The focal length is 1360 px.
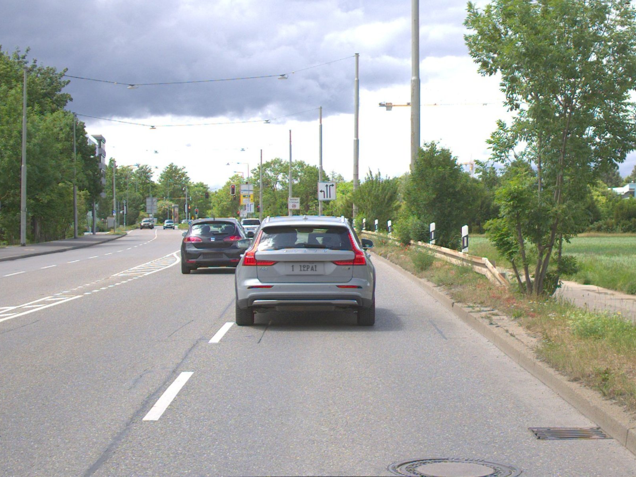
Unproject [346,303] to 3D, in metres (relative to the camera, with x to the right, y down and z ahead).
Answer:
(0.35, 0.79, 16.77)

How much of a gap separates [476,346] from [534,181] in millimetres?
4001

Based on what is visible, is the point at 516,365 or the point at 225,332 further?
the point at 225,332

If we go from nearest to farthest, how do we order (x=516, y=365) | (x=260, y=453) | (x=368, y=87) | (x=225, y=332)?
(x=260, y=453), (x=516, y=365), (x=225, y=332), (x=368, y=87)

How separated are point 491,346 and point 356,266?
201 cm

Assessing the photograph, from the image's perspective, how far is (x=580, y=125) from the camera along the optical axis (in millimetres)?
18873

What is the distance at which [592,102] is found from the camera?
62.3 ft

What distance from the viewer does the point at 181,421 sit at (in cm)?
1018

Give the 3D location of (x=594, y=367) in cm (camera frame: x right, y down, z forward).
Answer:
(239, 110, 1175)

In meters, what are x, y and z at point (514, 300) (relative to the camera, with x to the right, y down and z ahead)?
(2.86, 0.90, 19.76)

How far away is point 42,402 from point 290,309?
5937mm

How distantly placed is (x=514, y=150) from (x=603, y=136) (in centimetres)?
145

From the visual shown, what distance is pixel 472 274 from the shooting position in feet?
85.5

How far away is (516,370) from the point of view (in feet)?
44.7

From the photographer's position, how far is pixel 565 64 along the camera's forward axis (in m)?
18.0

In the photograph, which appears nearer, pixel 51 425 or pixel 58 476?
pixel 58 476

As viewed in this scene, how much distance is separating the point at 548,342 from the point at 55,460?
7654 millimetres

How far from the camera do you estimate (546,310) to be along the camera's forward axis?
1828 cm

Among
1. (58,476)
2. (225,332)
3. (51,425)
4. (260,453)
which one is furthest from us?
(225,332)

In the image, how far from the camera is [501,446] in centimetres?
911

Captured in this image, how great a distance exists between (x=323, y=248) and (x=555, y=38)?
422cm

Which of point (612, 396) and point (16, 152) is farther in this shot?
point (16, 152)

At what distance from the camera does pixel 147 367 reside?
13.8m
